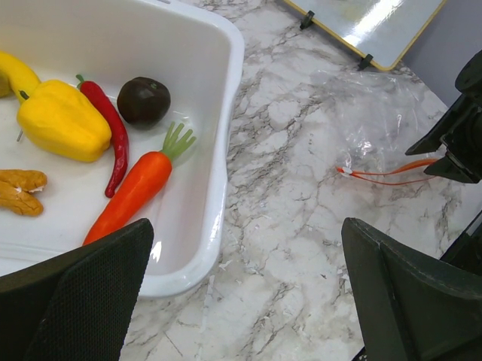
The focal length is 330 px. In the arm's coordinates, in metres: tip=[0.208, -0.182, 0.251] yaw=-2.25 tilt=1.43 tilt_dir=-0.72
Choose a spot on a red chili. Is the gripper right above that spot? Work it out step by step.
Red chili: pixel (120, 142)
Where the gripper would land: (185, 314)
Gap right in the image ≈ -0.102 m
Gap up in the image ≈ 0.185 m
Image right, in the arm's axes = (cos(yaw), sin(yaw)) = (cos(-2.25), sin(-2.25)) = (-0.628, -0.778)
Image up, in the arm's axes = (-sin(yaw), cos(yaw)) = (0.778, -0.628)
Move = gap right × image right + gap up × image up = -0.102 × (-0.628, -0.778) + 0.185 × (0.778, -0.628) = (0.208, -0.037) m
New position = tip + move = (0.208, -0.182) + (0.208, -0.037) = (0.416, -0.219) m
Length of the move = √(0.208² + (-0.037)²) = 0.211 m
Lined up (within 0.02 m)? 0.211 ≥ 0.02, so no
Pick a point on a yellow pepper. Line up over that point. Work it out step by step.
Yellow pepper: pixel (63, 124)
Where the gripper would land: (185, 314)
Gap right in the image ≈ -0.155 m
Gap up in the image ≈ 0.172 m
Image right, in the arm's axes = (cos(yaw), sin(yaw)) = (cos(-2.25), sin(-2.25)) = (-0.628, -0.778)
Image up, in the arm's axes = (-sin(yaw), cos(yaw)) = (0.778, -0.628)
Move = gap right × image right + gap up × image up = -0.155 × (-0.628, -0.778) + 0.172 × (0.778, -0.628) = (0.231, 0.013) m
New position = tip + move = (0.208, -0.182) + (0.231, 0.013) = (0.439, -0.169) m
Length of the move = √(0.231² + 0.013²) = 0.231 m
Lined up already (within 0.02 m)? 0.231 ≥ 0.02, so no
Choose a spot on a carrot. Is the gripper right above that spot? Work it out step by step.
Carrot: pixel (147, 176)
Where the gripper would land: (185, 314)
Gap right in the image ≈ -0.063 m
Gap up in the image ≈ 0.138 m
Image right, in the arm's axes = (cos(yaw), sin(yaw)) = (cos(-2.25), sin(-2.25)) = (-0.628, -0.778)
Image up, in the arm's axes = (-sin(yaw), cos(yaw)) = (0.778, -0.628)
Move = gap right × image right + gap up × image up = -0.063 × (-0.628, -0.778) + 0.138 × (0.778, -0.628) = (0.147, -0.038) m
New position = tip + move = (0.208, -0.182) + (0.147, -0.038) = (0.355, -0.220) m
Length of the move = √(0.147² + (-0.038)²) = 0.152 m
Lined up (within 0.02 m)? 0.152 ≥ 0.02, so no
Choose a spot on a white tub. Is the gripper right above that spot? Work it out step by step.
White tub: pixel (117, 40)
Where the gripper would land: (185, 314)
Gap right in the image ≈ -0.125 m
Gap up in the image ≈ 0.286 m
Image right, in the arm's axes = (cos(yaw), sin(yaw)) = (cos(-2.25), sin(-2.25)) = (-0.628, -0.778)
Image up, in the arm's axes = (-sin(yaw), cos(yaw)) = (0.778, -0.628)
Move = gap right × image right + gap up × image up = -0.125 × (-0.628, -0.778) + 0.286 × (0.778, -0.628) = (0.301, -0.082) m
New position = tip + move = (0.208, -0.182) + (0.301, -0.082) = (0.509, -0.264) m
Length of the move = √(0.301² + (-0.082)²) = 0.312 m
Lined up (within 0.02 m)? 0.312 ≥ 0.02, so no
